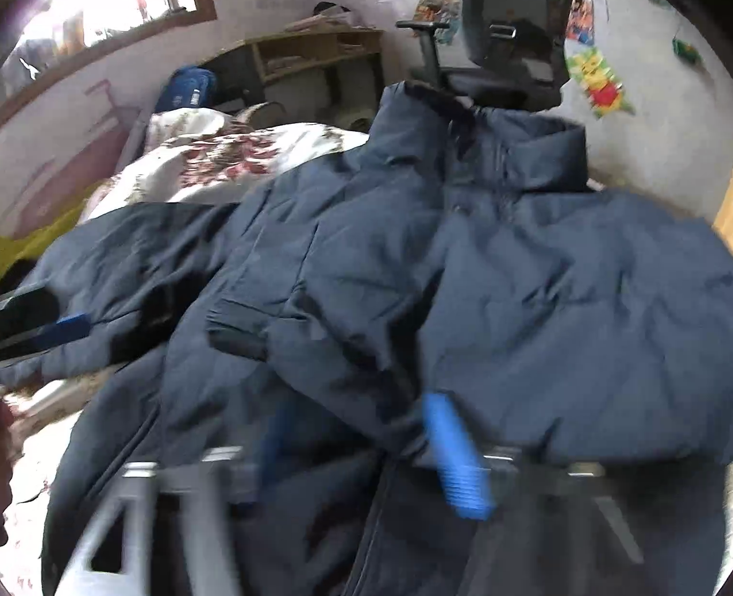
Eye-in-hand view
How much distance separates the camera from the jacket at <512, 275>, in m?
0.169 m
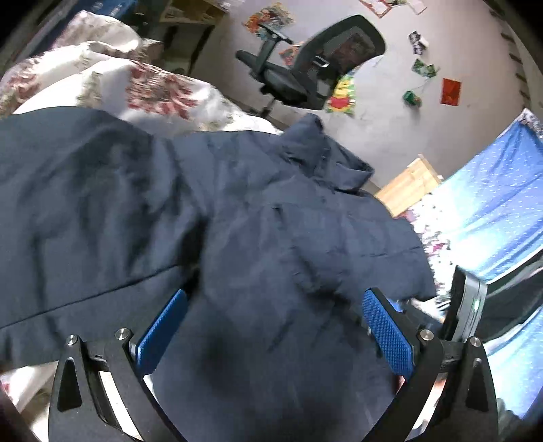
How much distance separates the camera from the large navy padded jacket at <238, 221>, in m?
0.225 m
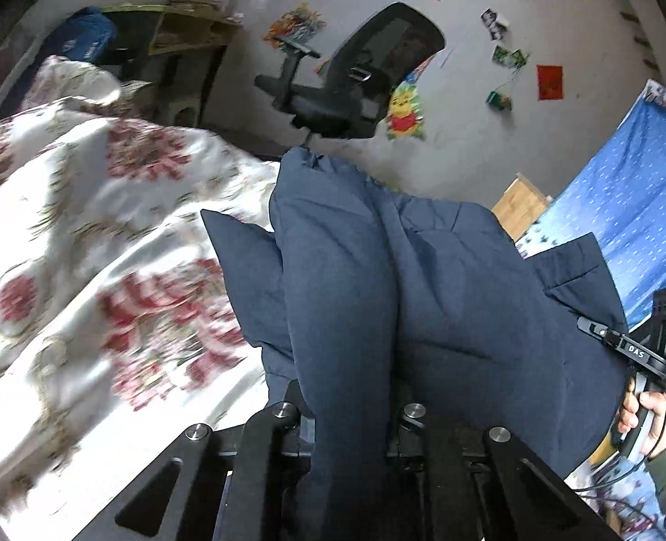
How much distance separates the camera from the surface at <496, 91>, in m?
1.498 m
